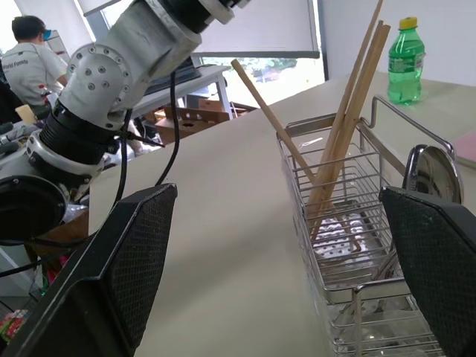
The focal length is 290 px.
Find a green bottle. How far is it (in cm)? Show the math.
Pixel: (405, 59)
Edge pixels: (405, 103), (407, 17)
Span in pixels = √((407 − 405)² + (103 − 17)²) = 86 px
Physical span ≈ 16.5 cm
Distance from the camera = focal length × physical span / span in pixels = 290 × 16.5 / 86 = 55.6 cm
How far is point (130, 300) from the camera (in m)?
0.065
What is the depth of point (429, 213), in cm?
7.4
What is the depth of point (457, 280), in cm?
6.5
